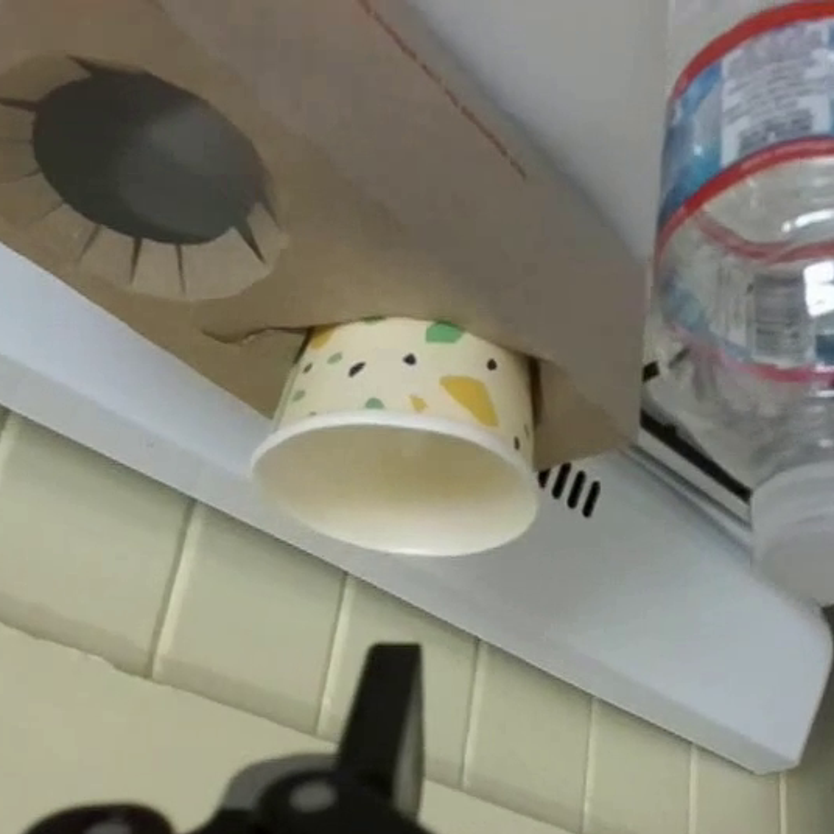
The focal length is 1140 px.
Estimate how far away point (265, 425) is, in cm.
46.3
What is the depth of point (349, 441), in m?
0.345
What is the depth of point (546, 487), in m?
0.561
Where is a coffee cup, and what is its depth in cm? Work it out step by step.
Position in the image: (409, 405)
Opposite edges: (272, 421), (533, 450)
Apparent span = √((533 − 272)² + (450 − 421)²) = 263 px
Real span ≈ 7.8 cm
Depth = focal length × real span / apparent span = 1140 × 7.8 / 263 = 33.8 cm
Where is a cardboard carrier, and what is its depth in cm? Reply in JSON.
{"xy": [424, 203], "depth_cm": 31.4}
